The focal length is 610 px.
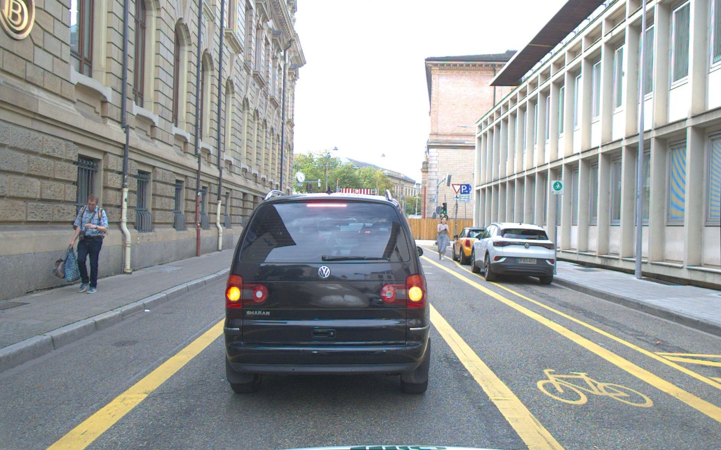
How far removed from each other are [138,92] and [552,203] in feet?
59.7

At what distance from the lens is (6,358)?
20.7ft

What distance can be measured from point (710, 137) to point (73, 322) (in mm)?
14932

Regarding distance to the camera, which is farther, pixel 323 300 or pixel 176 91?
pixel 176 91

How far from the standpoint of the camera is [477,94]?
64.5 meters

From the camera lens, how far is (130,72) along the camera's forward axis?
15.4 m

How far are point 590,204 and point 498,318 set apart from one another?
15.1m

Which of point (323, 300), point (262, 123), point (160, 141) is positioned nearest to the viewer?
point (323, 300)

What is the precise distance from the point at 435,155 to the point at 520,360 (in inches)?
2303

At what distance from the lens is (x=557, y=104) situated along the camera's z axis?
27311mm

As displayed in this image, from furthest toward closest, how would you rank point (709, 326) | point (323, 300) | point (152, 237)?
point (152, 237), point (709, 326), point (323, 300)

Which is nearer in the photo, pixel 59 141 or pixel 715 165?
pixel 59 141

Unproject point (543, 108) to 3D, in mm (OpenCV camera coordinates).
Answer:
(8551, -5213, 29235)

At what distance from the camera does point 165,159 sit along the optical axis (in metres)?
18.0

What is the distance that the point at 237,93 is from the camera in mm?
29382

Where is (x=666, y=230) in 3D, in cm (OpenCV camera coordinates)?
(865, 26, 1746)

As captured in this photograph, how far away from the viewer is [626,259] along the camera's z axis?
19233mm

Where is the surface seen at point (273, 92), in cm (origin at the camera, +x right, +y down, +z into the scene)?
(-655, -871, 4288)

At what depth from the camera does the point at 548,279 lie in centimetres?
1694

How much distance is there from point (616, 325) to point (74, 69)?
11182 mm

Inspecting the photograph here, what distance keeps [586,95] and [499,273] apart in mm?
9986

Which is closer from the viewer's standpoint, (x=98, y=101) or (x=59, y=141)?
(x=59, y=141)

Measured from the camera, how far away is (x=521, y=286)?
15.8 metres
